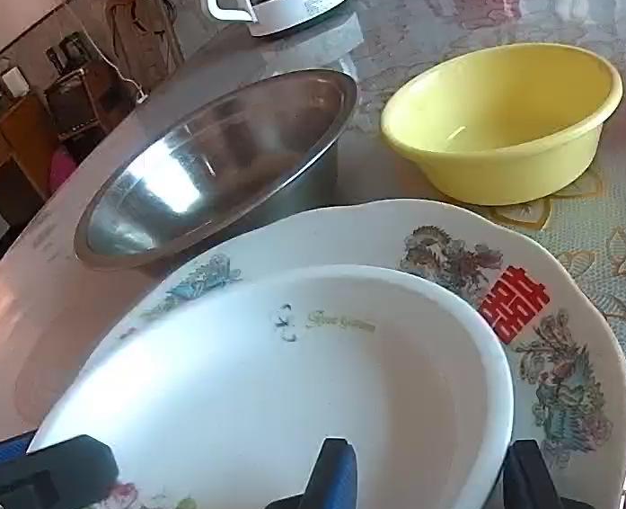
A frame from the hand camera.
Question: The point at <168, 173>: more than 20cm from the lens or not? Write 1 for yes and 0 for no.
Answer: 1

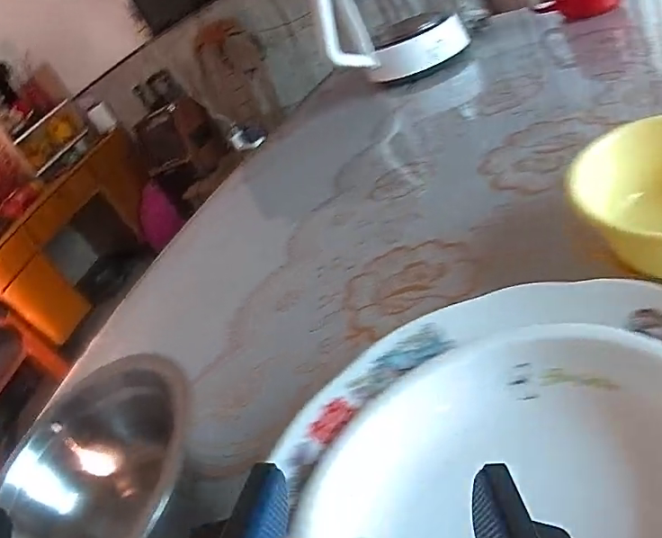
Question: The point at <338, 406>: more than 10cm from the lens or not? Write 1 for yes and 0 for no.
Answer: 1

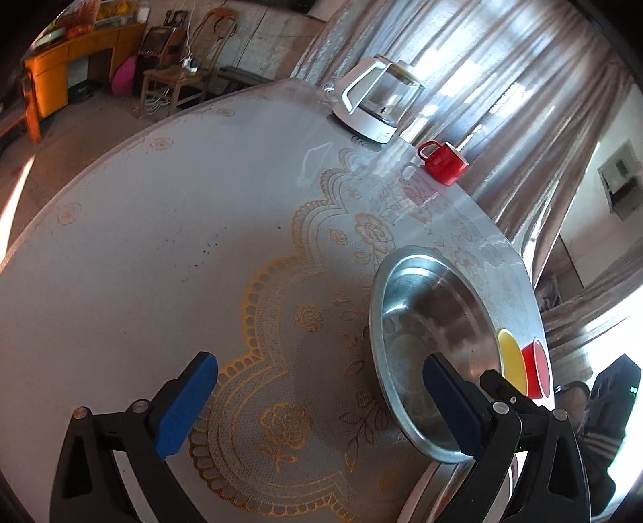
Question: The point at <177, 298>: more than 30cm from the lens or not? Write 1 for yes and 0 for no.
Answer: 0

